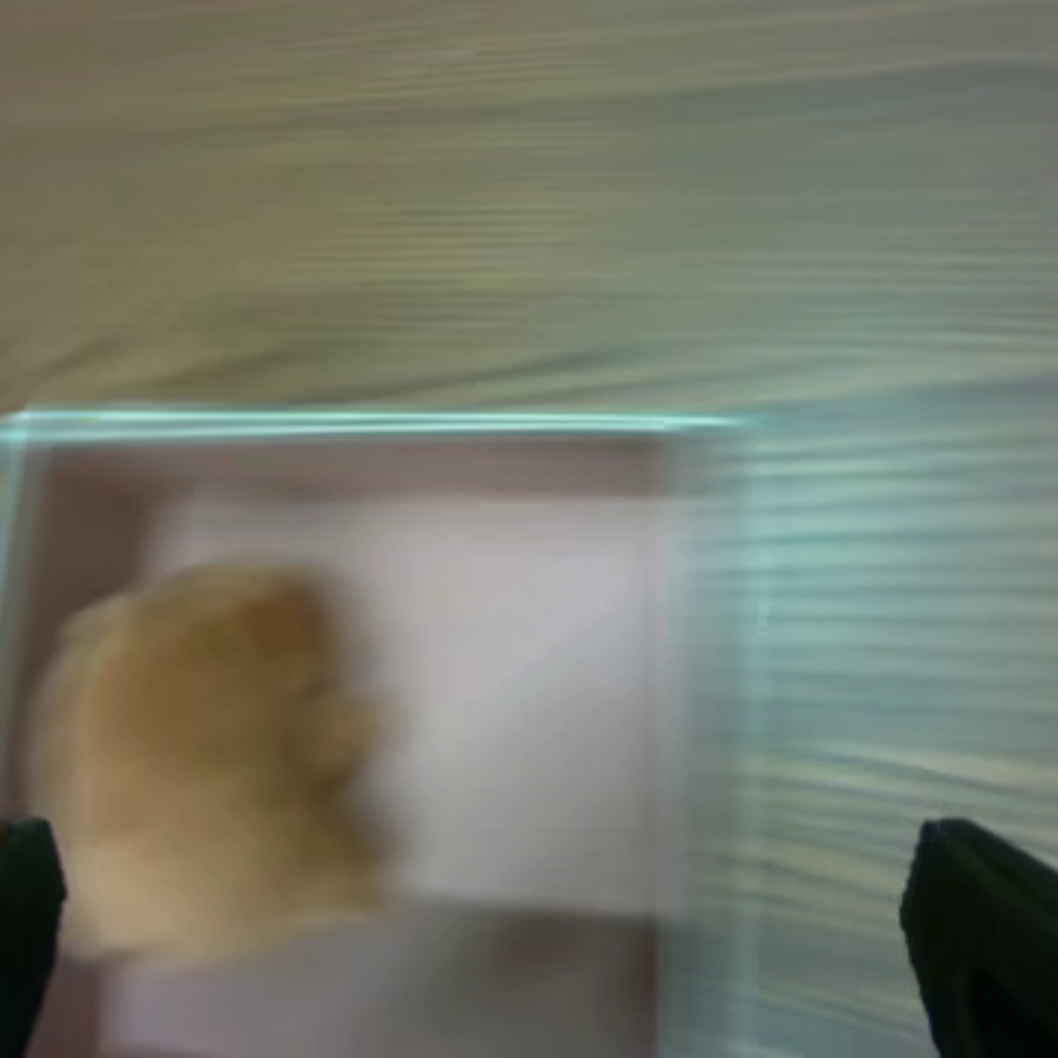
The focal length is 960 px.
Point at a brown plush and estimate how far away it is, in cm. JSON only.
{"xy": [198, 733], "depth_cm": 27.0}
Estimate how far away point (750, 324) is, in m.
0.306
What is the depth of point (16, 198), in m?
0.382
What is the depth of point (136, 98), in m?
0.376
